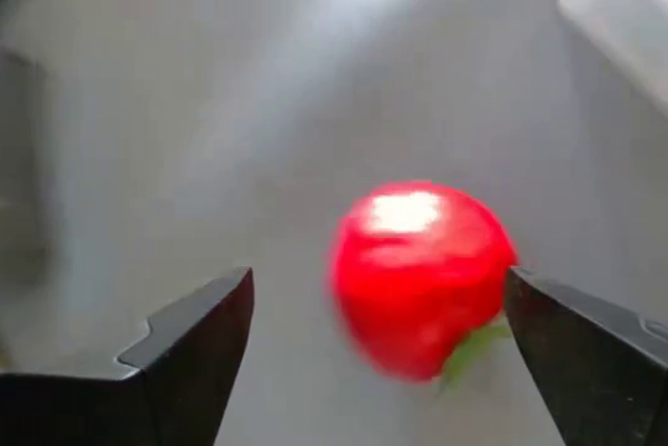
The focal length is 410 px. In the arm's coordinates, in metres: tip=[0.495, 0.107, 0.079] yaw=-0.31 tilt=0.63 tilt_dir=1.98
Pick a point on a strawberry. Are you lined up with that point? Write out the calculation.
Strawberry: pixel (417, 291)
Going straight down, the gripper lands at: (411, 287)
Offset right in the image ≈ 0.002 m
Offset up in the image ≈ -0.002 m
Image right, in the arm's axes = (cos(yaw), sin(yaw)) = (cos(-0.31), sin(-0.31)) = (0.952, -0.305)
Image up, in the arm's axes = (-sin(yaw), cos(yaw)) = (0.305, 0.952)
Move = offset right × image right + offset up × image up = 0.002 × (0.952, -0.305) + (-0.002) × (0.305, 0.952) = (0.001, -0.003) m
Target = tip + move = (0.495, 0.107) + (0.001, -0.003) = (0.496, 0.104) m
Length of the move = √(0.001² + (-0.003)²) = 0.003 m
Lined up (within 0.02 m)? 0.003 < 0.02, so yes
